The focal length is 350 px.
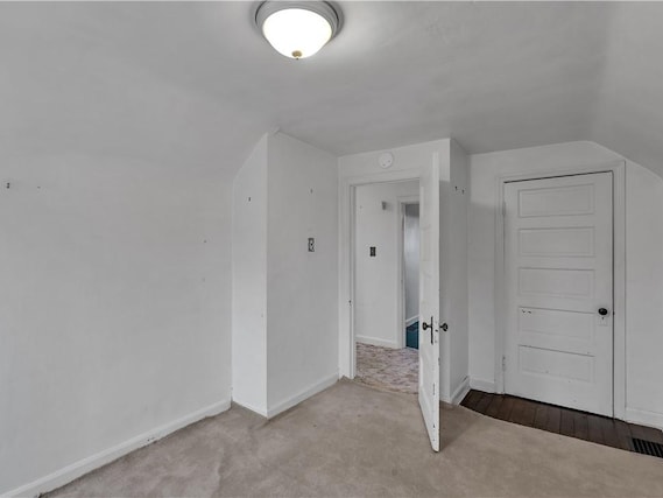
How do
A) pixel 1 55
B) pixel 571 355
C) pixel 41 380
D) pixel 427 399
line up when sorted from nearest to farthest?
pixel 1 55 < pixel 41 380 < pixel 427 399 < pixel 571 355

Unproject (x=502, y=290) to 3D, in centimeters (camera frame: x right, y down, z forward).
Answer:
(162, 40, 338)

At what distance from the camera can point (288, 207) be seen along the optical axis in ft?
9.48

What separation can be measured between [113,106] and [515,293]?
11.5ft

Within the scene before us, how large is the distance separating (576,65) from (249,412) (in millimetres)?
3073

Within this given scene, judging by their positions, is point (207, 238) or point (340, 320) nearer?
point (207, 238)

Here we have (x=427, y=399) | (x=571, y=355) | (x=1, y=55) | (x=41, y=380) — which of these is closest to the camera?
(x=1, y=55)

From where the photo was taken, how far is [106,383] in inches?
83.9

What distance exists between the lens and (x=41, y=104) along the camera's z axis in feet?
5.44

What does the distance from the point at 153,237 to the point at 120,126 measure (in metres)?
0.74

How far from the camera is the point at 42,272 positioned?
6.11 feet

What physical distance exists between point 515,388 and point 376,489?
203 cm

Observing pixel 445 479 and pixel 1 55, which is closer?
pixel 1 55

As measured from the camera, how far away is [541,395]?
3.25 metres

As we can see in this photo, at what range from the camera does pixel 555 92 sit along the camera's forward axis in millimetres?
2101

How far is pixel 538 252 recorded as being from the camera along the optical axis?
10.7ft

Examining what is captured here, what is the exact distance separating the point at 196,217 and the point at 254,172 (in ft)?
1.91

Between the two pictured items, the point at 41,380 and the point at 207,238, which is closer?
the point at 41,380

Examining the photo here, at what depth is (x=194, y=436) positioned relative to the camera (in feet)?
7.93

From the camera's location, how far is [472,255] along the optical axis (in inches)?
137

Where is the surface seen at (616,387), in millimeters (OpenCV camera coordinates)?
(2331, 1136, 2943)

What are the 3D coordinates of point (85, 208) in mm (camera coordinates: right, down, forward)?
(-1485, -246, 2025)

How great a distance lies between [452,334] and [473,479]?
3.92ft
